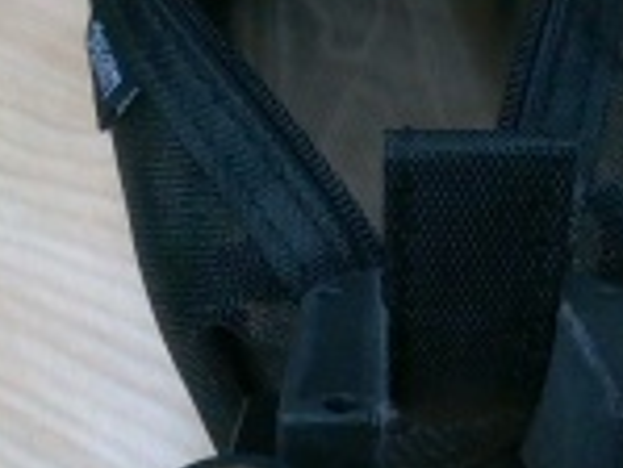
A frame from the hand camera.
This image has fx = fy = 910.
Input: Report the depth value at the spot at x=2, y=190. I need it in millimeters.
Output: 219
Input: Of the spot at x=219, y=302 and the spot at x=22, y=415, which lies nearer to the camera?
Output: spot at x=219, y=302
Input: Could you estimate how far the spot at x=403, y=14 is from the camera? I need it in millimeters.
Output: 257
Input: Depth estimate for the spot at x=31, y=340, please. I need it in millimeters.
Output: 185
